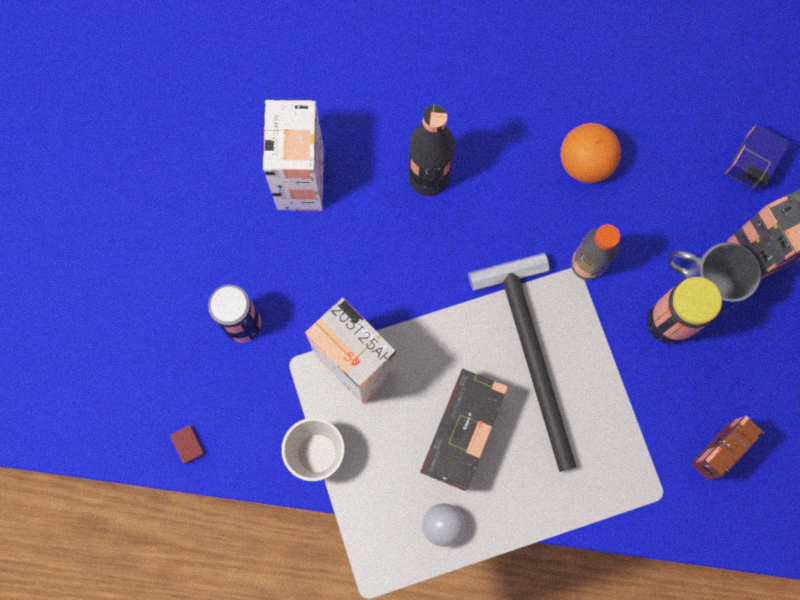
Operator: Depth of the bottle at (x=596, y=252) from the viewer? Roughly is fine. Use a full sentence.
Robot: The bottle at (x=596, y=252) lies at roughly 141 centimeters from the camera.
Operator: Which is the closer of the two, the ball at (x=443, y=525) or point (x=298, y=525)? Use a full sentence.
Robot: Between the ball at (x=443, y=525) and point (x=298, y=525), the one that comes first in depth is the ball at (x=443, y=525).
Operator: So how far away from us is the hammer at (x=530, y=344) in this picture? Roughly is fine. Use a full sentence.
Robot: The distance from the camera to the hammer at (x=530, y=344) comes out to 148 centimeters.
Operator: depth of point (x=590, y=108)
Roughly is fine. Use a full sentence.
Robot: Seen from the camera, point (x=590, y=108) lies at a depth of 158 centimeters.
